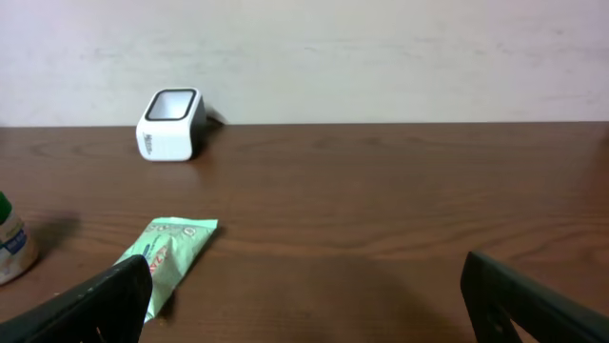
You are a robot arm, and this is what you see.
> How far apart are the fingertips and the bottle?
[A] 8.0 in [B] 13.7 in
B
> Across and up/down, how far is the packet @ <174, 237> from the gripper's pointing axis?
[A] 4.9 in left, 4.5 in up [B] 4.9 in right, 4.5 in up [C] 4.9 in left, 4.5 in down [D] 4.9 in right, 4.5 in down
C
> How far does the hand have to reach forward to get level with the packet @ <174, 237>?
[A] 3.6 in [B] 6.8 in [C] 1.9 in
B
